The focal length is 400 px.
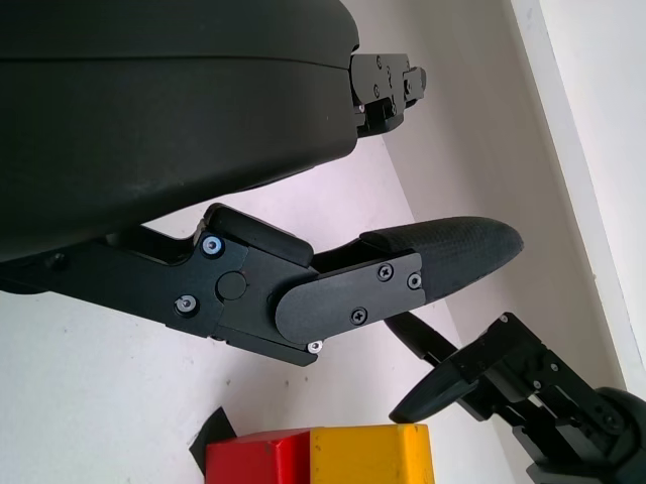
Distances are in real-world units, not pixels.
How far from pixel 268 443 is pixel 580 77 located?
1.591 ft

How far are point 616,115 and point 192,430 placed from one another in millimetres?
528

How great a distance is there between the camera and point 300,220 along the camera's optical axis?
32.3 cm

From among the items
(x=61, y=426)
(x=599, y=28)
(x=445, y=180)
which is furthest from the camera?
(x=445, y=180)

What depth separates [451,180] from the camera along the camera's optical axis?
0.537m

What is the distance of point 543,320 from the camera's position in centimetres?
56.0

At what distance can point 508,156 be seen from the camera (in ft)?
1.582

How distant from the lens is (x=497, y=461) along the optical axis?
57.4 cm

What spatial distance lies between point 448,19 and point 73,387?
1.614 feet

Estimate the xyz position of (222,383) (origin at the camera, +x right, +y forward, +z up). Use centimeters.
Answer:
(-5.5, 21.6, -8.0)

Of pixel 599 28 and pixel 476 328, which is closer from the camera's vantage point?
pixel 599 28

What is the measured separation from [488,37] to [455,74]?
5.1 cm

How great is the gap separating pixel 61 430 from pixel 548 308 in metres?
0.576

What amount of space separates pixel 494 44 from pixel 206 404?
1.490 feet

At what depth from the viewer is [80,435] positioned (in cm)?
15.3

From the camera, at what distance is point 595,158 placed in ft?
1.505

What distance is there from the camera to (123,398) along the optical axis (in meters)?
0.171

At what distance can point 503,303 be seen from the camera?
0.585 metres

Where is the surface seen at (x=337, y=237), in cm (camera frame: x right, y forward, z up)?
(1.4, 36.8, 0.1)

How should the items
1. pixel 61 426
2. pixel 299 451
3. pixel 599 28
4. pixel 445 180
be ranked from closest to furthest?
pixel 61 426 < pixel 299 451 < pixel 599 28 < pixel 445 180

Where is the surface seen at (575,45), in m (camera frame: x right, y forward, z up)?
(0.275, 0.425, 0.209)

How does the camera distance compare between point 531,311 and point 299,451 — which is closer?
point 299,451

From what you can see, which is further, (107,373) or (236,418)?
(236,418)
